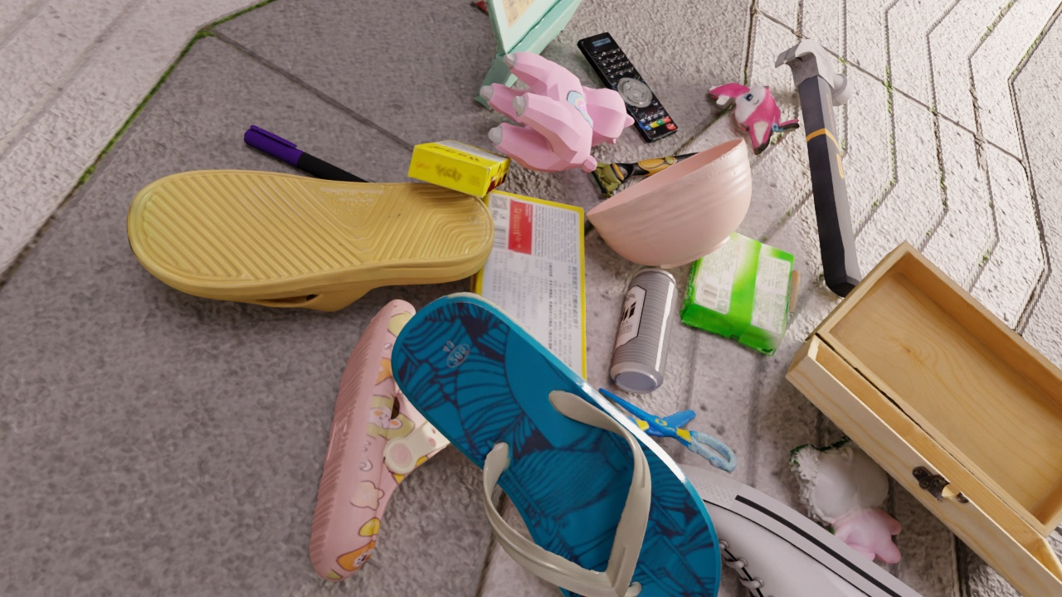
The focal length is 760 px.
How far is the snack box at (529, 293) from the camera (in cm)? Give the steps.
Edges: (574, 205), (577, 374)
Actual size across the view ≈ 14.0 cm
Apparent size = √((577 − 574)² + (374 − 205)²) = 169 px
Depth = focal length × actual size ÷ apparent size = 760 × 14.0 ÷ 169 = 63.0 cm
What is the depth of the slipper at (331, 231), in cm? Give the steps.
Edges: (125, 224), (490, 250)
Actual size across the view ≈ 28.0 cm
Apparent size = √((490 − 125)² + (250 − 224)²) = 366 px
Depth = focal length × actual size ÷ apparent size = 760 × 28.0 ÷ 366 = 58.1 cm
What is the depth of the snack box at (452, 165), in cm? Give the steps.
Edges: (412, 153), (504, 180)
Actual size across the view ≈ 8.0 cm
Apparent size = √((504 − 412)² + (180 − 153)²) = 96 px
Depth = focal length × actual size ÷ apparent size = 760 × 8.0 ÷ 96 = 63.3 cm
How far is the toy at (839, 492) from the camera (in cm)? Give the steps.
Edges: (845, 436), (879, 560)
Actual size across the view ≈ 10.4 cm
Apparent size = √((879 − 845)² + (560 − 436)²) = 129 px
Depth = focal length × actual size ÷ apparent size = 760 × 10.4 ÷ 129 = 61.3 cm
